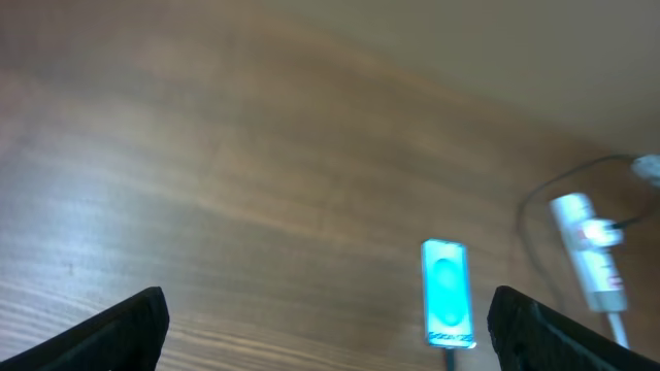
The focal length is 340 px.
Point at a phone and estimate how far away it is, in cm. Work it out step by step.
Pixel: (448, 305)
Opposite edges: (441, 240), (451, 347)
Apparent span = √((451 - 441)² + (347 - 240)²) = 107 px
Physical span ≈ 14.6 cm
Distance from the camera = focal length × physical span / apparent span = 340 × 14.6 / 107 = 46.4 cm
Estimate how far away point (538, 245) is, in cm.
57.0
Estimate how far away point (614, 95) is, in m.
0.634
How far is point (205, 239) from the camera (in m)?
0.401
